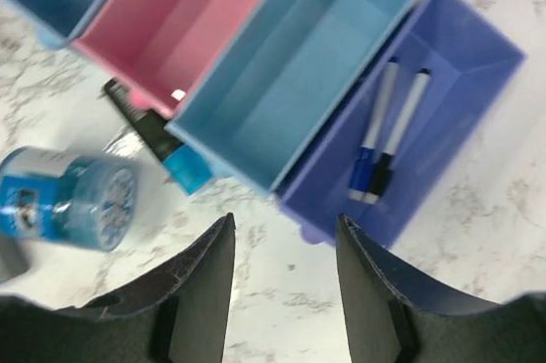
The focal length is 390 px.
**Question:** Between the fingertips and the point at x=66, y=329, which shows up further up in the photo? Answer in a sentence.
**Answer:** In the photo, the fingertips appear further up.

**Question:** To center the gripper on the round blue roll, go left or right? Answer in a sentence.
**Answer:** To line up with the round blue roll, the gripper must shift left.

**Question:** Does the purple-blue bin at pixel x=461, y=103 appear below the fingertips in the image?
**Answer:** No.

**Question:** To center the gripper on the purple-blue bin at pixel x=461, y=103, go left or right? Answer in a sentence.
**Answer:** To line up with the purple-blue bin, the gripper must shift right.

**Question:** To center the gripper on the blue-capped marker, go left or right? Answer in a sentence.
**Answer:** To line up with the blue-capped marker, the gripper must shift left.

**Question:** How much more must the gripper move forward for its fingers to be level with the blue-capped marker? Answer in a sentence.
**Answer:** Counting only the direction the gripper points, the blue-capped marker is ahead of the jaw tips by 0.13 m.

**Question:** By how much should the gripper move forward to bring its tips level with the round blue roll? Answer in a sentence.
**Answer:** Depth-wise, along the approach, the round blue roll lies in front of the fingers by 0.07 m.

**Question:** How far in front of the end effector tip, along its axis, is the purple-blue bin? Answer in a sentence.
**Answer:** Only counting the approach direction, the purple-blue bin is forward of the fingertip plane by 0.14 m.

